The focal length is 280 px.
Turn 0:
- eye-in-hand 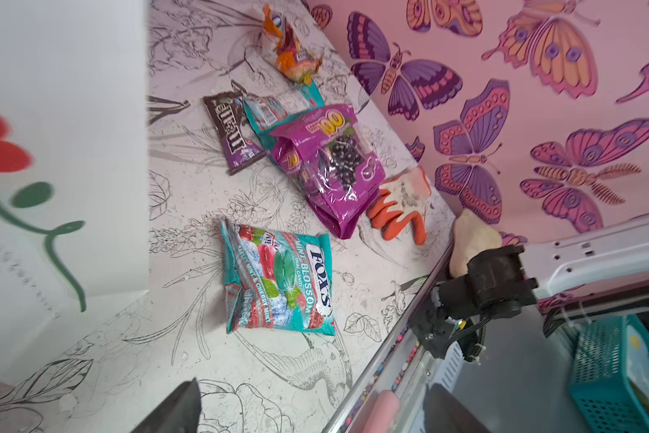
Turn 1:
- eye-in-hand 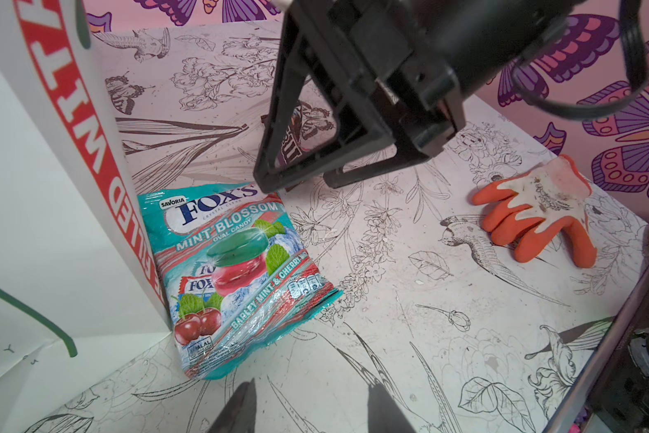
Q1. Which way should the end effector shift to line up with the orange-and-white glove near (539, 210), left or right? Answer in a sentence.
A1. With respect to the fingers, the orange-and-white glove near (539, 210) is located on the right.

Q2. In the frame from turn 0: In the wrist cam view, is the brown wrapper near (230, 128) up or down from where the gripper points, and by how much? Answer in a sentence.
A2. The TCP, moving up or down in the tool frame to center on the brown wrapper near (230, 128), needs to go 5 centimetres up.

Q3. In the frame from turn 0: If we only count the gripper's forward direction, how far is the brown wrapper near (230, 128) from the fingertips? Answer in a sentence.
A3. Counting only the direction the gripper points, the brown wrapper near (230, 128) is ahead of the jaw tips by 34 centimetres.

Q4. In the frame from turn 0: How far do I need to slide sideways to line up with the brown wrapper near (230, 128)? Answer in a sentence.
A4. The side-to-side move that centers the gripper on the brown wrapper near (230, 128) is 11 centimetres left.

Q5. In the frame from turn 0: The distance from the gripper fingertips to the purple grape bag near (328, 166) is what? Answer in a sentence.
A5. The straight-line distance between the gripper tips and the purple grape bag near (328, 166) is 34 centimetres.

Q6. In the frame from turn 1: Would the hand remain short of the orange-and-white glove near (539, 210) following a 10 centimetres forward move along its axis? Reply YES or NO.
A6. YES.

